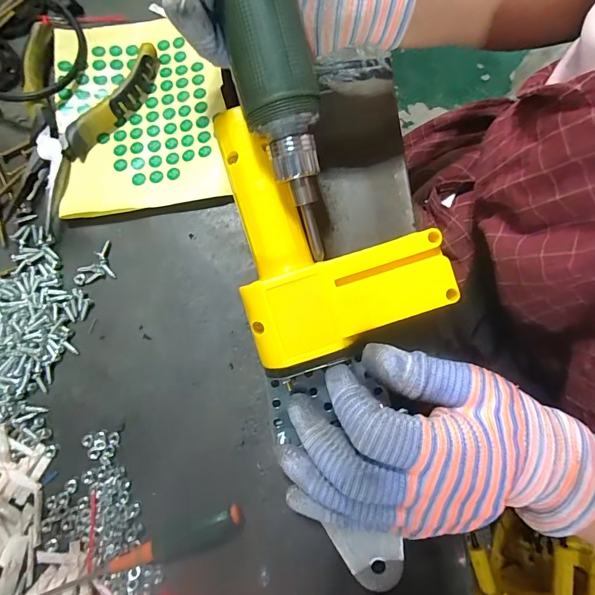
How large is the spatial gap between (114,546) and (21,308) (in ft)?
0.515

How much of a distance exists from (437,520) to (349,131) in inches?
9.61

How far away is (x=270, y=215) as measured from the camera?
21.6cm

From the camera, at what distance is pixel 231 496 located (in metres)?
0.249

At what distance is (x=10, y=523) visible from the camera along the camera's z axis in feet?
0.804

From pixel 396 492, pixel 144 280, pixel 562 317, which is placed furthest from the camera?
pixel 144 280

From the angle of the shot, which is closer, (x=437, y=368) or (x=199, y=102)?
(x=437, y=368)

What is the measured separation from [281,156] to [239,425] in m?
0.167

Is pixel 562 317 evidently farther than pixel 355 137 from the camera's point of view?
No

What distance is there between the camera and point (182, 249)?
0.877ft

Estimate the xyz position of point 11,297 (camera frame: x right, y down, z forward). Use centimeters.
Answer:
(-18.7, -0.1, 25.9)

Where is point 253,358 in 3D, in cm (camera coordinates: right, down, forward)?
(-2.9, 3.9, 25.9)

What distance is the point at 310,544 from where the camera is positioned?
0.243 m

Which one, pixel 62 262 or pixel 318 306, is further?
pixel 62 262

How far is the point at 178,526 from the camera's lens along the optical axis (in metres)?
0.245

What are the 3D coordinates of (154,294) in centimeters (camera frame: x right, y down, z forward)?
(-9.7, -0.3, 26.6)

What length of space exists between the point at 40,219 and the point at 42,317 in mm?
69

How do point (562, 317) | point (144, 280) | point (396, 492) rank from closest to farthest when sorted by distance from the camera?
point (396, 492) < point (562, 317) < point (144, 280)

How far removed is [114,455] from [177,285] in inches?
4.42

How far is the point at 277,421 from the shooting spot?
0.229m

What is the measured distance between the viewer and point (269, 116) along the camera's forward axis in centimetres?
18.0

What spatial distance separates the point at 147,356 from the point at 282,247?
120mm

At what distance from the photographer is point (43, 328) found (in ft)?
0.842
